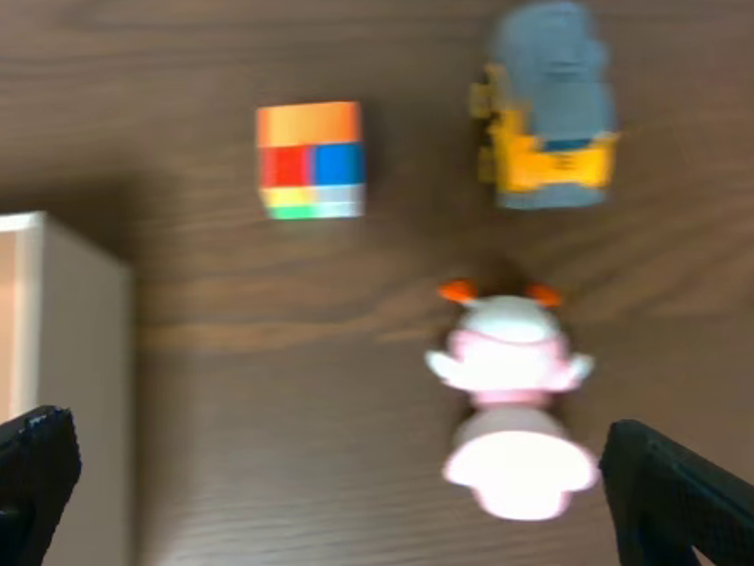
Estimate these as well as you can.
Looking at this image, is the colour cube near x=307, y=133 too wide for a gripper whose fingers open to 80 mm?
no
For the pink duck toy to end up at the colour cube near x=307, y=133, does it shift right or left?
left
In this photo, would you say the colour cube near x=307, y=133 is down or up from the pink duck toy?
up
